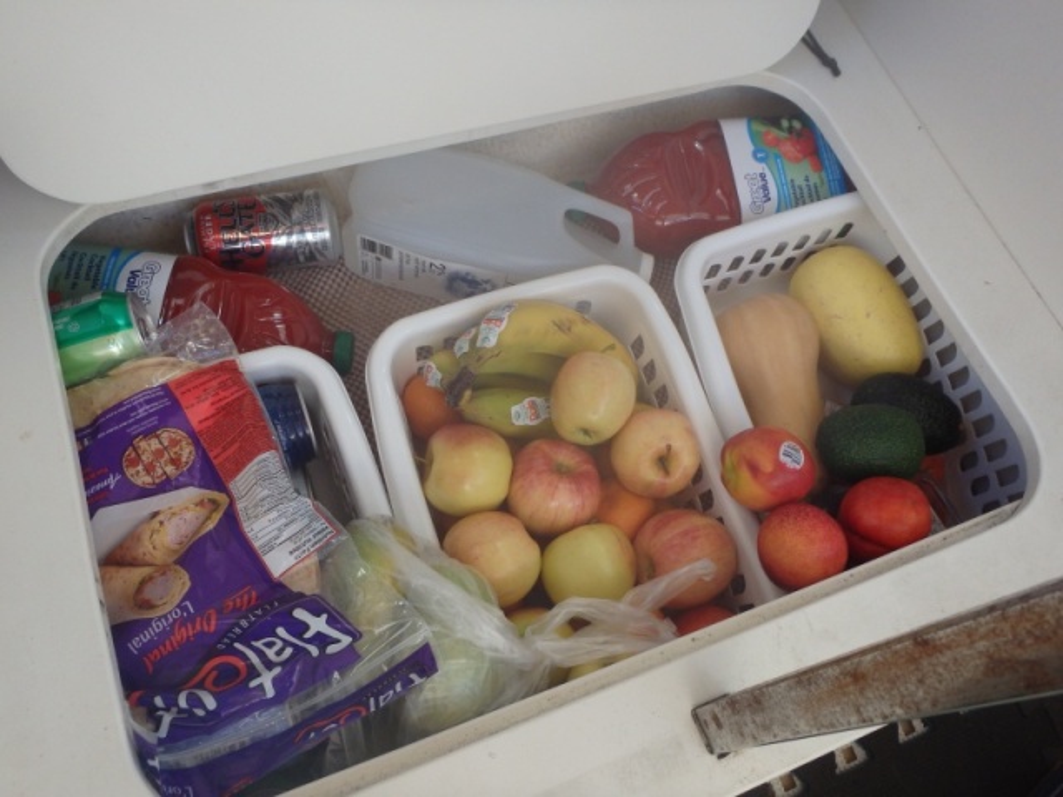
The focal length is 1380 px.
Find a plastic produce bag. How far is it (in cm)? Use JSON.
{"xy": [457, 641], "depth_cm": 93.3}
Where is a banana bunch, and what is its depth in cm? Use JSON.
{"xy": [517, 364], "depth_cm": 108.7}
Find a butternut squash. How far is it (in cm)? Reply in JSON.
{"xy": [776, 362], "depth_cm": 110.2}
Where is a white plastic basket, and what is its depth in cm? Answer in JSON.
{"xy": [615, 316], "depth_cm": 111.8}
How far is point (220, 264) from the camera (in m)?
1.16
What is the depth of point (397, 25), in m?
0.91
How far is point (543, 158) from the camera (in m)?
1.26
